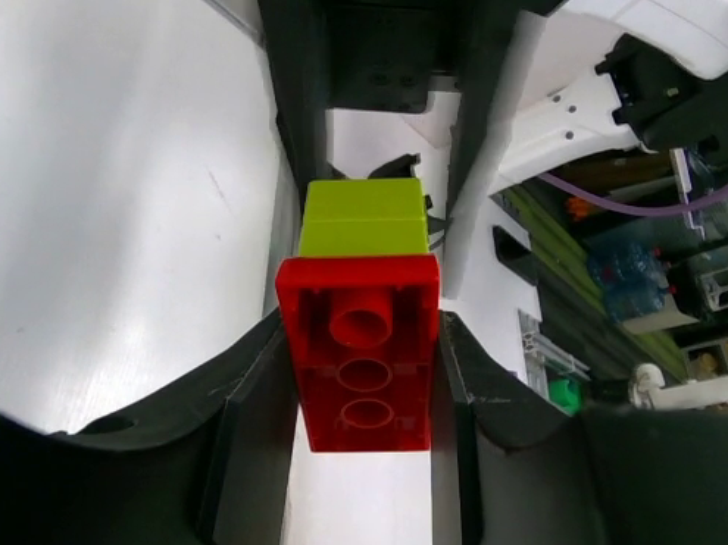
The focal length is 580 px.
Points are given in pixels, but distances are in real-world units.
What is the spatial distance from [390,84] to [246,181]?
40.9cm

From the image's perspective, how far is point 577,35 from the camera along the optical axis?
29.74 inches

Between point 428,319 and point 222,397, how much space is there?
4.9cm

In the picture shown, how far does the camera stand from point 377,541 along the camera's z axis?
0.57 meters

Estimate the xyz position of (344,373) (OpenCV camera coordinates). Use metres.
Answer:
(-0.004, 0.023, 0.132)

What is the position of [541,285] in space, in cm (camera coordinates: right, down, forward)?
(107.9, 7.9, 347.6)

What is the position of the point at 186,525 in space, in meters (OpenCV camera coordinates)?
(-0.019, 0.027, 0.062)

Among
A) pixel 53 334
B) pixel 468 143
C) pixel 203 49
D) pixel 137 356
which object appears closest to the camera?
pixel 468 143

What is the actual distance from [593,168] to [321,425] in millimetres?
4529

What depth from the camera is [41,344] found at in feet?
1.29

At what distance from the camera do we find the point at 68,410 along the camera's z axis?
0.39 m

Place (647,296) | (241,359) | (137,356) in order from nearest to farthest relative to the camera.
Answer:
(241,359) → (137,356) → (647,296)

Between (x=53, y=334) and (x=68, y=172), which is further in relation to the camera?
(x=68, y=172)

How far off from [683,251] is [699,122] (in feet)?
15.21

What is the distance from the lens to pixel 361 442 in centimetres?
14.9

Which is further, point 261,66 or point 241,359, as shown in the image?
point 261,66

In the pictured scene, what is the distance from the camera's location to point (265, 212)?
60.7cm

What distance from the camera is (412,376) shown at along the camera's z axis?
0.13 metres

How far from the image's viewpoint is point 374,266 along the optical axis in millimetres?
115

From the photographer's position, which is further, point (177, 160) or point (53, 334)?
point (177, 160)

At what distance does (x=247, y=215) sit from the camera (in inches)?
23.02

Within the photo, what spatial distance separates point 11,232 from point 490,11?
0.37m

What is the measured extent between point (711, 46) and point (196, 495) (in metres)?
0.42
